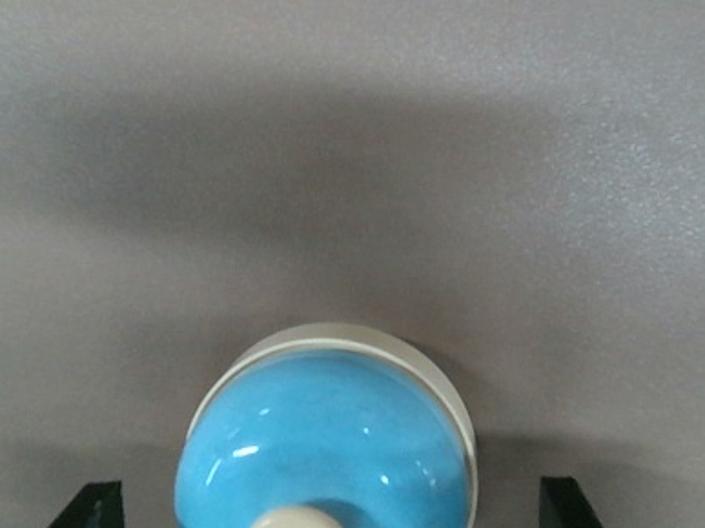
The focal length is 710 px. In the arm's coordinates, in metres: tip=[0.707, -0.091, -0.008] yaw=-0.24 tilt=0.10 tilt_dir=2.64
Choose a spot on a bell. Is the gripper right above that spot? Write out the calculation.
Bell: at (326, 492)
Going straight down, the gripper lands at: (331, 492)
Gap right in the image ≈ 0.005 m
Gap up in the image ≈ 0.020 m
Image right, in the arm's axes = (cos(yaw), sin(yaw)) = (cos(-0.24), sin(-0.24)) = (0.971, -0.238)
Image up, in the arm's axes = (-sin(yaw), cos(yaw)) = (0.238, 0.971)
Move = gap right · image right + gap up · image up = 0.005 · (0.971, -0.238) + 0.020 · (0.238, 0.971) = (0.010, 0.018) m
New position = tip + move = (0.707, -0.091) + (0.010, 0.018) = (0.717, -0.073) m
Distance to move = √(0.010² + 0.018²) = 0.021 m
Lined up (within 0.02 m)? 0.021 ≥ 0.02, so no
